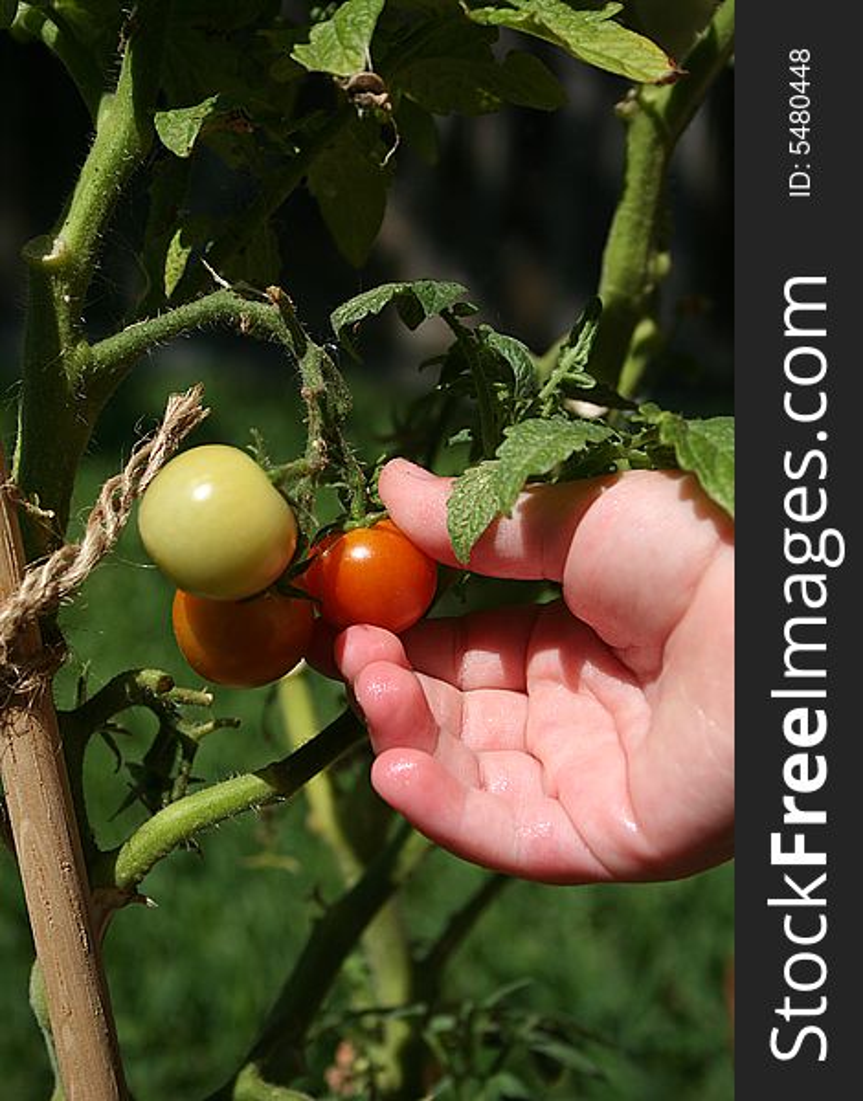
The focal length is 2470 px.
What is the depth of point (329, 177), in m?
0.449
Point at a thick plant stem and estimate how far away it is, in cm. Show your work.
Location: (223, 804)
Edge pixels: (94, 878), (362, 727)
Size in pixels = √((362 − 94)² + (878 − 727)²) = 308 px
True size ≈ 5.1 cm
Depth = focal length × true size / size in pixels = 2470 × 5.1 / 308 = 40.9 cm
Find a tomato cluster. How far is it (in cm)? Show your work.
Location: (252, 555)
Edge pixels: (138, 525), (421, 617)
Size in pixels = √((421 − 138)² + (617 − 525)²) = 298 px
True size ≈ 4.8 cm
Depth = focal length × true size / size in pixels = 2470 × 4.8 / 298 = 39.8 cm
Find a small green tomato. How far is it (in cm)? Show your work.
Location: (217, 523)
Edge pixels: (160, 472), (276, 577)
Size in pixels = √((276 − 160)² + (577 − 472)²) = 156 px
True size ≈ 2.4 cm
Depth = focal length × true size / size in pixels = 2470 × 2.4 / 156 = 38.0 cm
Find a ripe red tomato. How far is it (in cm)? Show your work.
Location: (243, 637)
Edge pixels: (175, 635), (309, 637)
Size in pixels = √((309 − 175)² + (637 − 635)²) = 134 px
True size ≈ 2.2 cm
Depth = focal length × true size / size in pixels = 2470 × 2.2 / 134 = 40.6 cm
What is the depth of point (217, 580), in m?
0.385
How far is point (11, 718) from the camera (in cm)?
39.8
